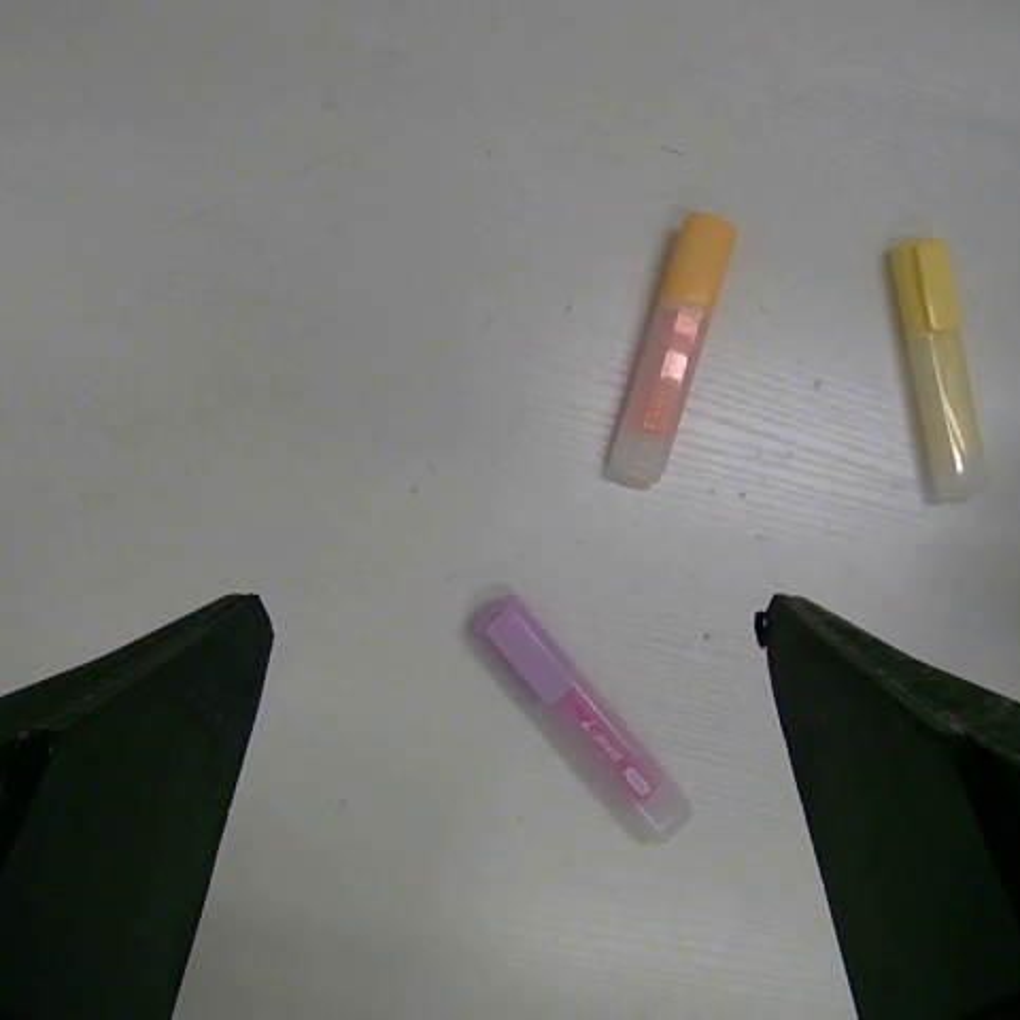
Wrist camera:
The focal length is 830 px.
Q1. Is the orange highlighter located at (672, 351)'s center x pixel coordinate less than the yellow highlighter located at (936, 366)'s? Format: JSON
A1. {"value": "yes"}

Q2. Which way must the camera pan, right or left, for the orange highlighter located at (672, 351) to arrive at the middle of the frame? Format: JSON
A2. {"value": "right"}

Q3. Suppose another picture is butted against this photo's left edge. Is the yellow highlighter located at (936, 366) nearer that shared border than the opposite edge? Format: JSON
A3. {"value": "no"}

